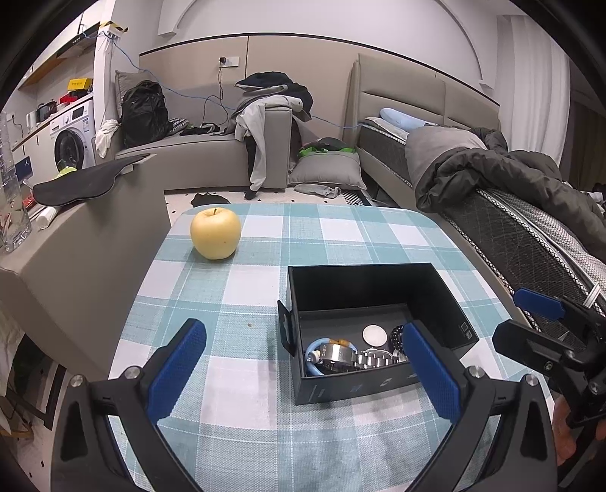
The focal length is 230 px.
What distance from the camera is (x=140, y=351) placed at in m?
0.200

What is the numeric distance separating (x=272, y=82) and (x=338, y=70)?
0.720 metres

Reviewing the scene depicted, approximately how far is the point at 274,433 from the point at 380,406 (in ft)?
0.342

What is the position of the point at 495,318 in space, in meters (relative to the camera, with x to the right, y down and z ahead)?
(0.318, 0.099, 0.276)

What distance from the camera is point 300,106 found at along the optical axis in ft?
3.673

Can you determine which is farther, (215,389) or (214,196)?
(214,196)

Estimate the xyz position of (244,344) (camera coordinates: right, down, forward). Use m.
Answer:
(-0.062, 0.093, 0.232)

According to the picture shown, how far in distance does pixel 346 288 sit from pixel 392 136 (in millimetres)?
1244

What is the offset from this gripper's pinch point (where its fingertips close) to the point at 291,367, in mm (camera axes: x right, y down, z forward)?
(-10, 65, 67)

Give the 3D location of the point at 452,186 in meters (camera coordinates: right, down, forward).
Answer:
(0.505, -0.241, 0.642)

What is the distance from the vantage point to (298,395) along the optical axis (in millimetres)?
164

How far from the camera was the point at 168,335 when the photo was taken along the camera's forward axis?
0.224 meters

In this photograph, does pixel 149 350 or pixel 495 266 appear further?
pixel 495 266

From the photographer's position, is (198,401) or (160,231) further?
(160,231)

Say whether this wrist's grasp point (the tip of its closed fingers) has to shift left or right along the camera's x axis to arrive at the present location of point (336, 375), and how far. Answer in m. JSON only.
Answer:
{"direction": "right", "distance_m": 0.024}

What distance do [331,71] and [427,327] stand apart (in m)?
1.968

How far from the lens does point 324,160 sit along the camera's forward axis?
1421 millimetres

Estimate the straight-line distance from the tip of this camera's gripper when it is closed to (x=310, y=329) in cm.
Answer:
13.1

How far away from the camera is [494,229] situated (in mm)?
542

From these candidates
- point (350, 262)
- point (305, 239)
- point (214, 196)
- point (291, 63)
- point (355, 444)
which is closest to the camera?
point (355, 444)

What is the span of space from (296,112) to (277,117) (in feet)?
0.634

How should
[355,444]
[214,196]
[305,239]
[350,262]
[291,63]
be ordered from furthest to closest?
[291,63] → [214,196] → [305,239] → [350,262] → [355,444]

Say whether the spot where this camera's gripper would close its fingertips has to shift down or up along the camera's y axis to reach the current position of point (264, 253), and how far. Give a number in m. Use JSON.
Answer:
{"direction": "up", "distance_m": 0.042}

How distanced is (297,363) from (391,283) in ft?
0.509

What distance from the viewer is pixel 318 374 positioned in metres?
0.192

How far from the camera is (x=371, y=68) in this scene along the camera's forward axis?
131.9 centimetres

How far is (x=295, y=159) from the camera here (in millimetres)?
1588
